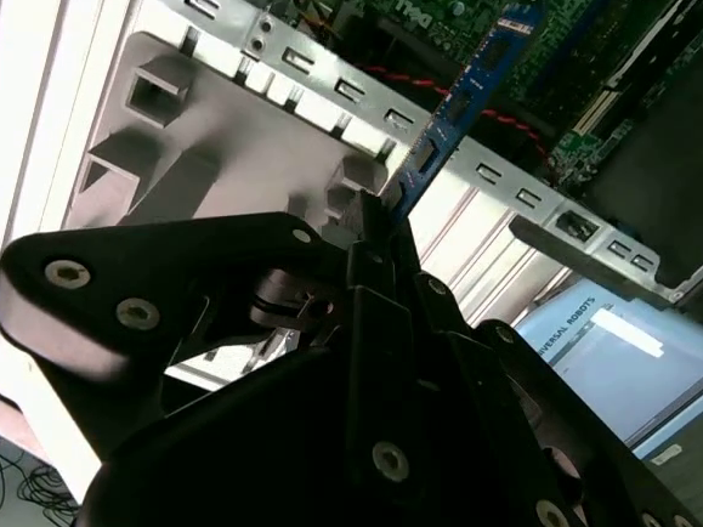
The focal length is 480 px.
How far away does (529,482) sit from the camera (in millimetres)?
73

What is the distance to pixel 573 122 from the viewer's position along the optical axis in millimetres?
275

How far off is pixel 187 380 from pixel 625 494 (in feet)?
1.52

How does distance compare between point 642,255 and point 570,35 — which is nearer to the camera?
point 642,255

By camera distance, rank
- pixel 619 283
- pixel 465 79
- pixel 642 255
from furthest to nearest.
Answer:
pixel 619 283, pixel 642 255, pixel 465 79

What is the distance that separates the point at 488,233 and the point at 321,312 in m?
0.32

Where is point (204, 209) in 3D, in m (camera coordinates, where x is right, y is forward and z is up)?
(-0.117, 0.382, 0.043)

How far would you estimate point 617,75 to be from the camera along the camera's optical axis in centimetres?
26.4

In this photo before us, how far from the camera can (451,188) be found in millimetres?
385

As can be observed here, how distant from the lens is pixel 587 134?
1.148 feet

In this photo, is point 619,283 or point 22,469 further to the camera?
point 22,469

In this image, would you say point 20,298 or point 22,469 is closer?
point 20,298

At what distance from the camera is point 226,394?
72 mm

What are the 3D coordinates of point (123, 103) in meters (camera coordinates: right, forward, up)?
(-0.145, 0.300, 0.101)

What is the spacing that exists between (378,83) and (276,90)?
0.18 metres

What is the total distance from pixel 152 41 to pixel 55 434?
1.046 feet

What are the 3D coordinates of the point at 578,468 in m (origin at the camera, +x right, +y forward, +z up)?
(0.047, 0.099, -0.042)

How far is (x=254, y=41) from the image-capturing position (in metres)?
0.17

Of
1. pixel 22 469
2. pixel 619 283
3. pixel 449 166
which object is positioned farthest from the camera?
pixel 22 469

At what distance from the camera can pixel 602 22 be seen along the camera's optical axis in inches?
11.32

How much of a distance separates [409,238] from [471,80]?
0.05 meters

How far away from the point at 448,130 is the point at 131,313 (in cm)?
10.3

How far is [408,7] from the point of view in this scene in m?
0.30
